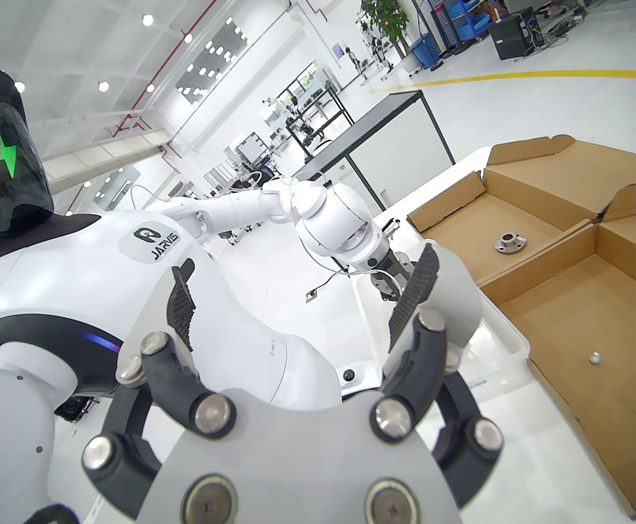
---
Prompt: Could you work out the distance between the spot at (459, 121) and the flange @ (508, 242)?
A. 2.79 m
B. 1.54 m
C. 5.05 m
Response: A

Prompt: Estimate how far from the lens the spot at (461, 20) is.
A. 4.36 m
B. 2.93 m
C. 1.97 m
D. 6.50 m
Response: B

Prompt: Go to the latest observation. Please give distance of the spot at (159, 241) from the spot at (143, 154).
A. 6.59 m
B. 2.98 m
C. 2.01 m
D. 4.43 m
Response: A

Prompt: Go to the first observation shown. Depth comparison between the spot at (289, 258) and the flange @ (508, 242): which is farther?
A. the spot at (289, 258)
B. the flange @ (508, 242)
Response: A

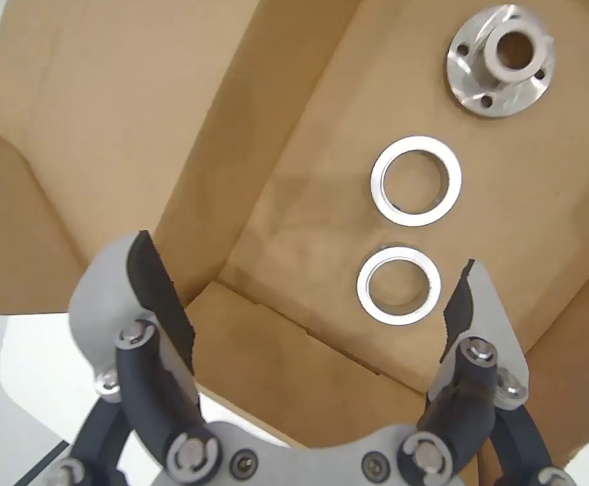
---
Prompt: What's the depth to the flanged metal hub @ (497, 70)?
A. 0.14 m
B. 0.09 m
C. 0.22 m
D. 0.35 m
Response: A

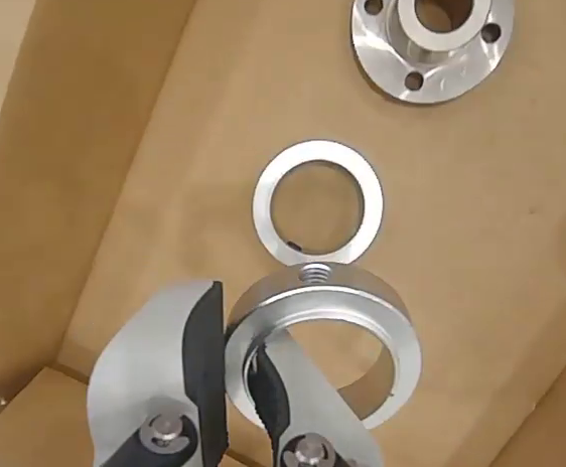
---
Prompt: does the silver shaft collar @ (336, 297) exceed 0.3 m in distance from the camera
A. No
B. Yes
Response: A

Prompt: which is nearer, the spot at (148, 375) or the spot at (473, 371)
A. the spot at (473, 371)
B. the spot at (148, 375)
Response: B

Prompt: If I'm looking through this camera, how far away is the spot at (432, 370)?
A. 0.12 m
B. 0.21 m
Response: B

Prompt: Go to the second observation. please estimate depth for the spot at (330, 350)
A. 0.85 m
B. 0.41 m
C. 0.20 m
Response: C

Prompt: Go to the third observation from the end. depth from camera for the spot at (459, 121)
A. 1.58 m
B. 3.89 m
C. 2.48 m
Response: C

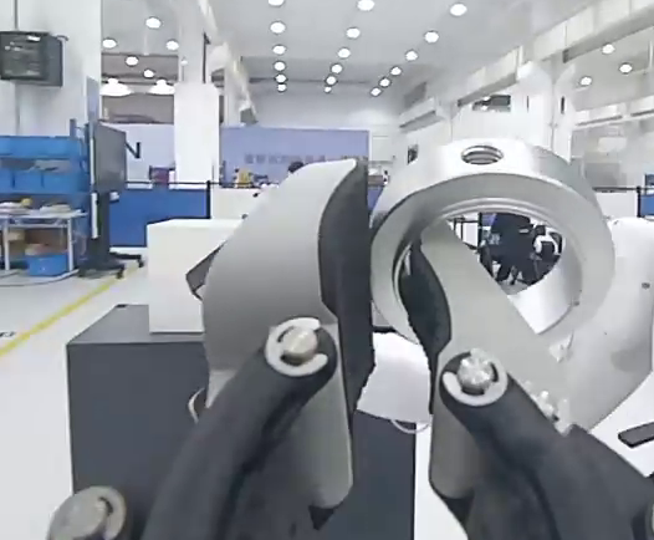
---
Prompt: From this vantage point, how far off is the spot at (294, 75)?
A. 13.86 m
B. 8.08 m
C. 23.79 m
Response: B

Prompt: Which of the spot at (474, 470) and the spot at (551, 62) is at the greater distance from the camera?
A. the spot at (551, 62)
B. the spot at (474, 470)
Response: A

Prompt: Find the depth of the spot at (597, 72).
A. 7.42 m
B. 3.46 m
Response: A

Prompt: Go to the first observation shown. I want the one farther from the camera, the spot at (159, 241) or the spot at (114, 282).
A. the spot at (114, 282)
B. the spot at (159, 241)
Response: B

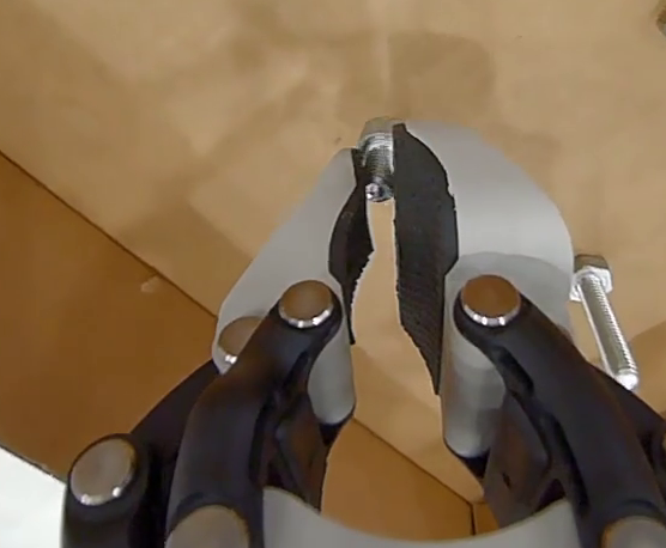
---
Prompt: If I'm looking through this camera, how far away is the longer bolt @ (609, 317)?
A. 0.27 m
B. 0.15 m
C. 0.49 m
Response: B

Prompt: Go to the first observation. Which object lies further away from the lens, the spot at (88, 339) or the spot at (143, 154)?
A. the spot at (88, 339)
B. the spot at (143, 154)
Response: B

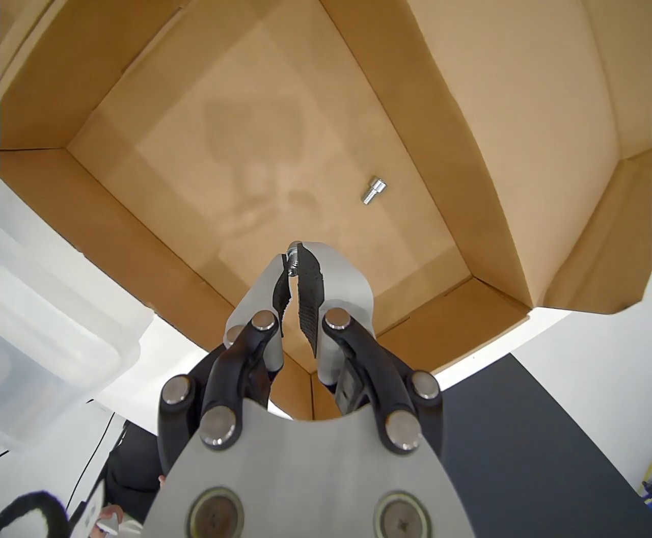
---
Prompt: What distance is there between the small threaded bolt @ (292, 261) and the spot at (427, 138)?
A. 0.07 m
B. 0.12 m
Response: B

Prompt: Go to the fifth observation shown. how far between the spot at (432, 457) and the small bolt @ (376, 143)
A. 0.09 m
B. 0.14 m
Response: B

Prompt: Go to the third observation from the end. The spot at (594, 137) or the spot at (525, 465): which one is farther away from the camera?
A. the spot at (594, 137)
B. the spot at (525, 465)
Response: A

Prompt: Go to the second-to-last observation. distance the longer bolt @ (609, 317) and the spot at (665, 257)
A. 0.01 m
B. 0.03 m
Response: B

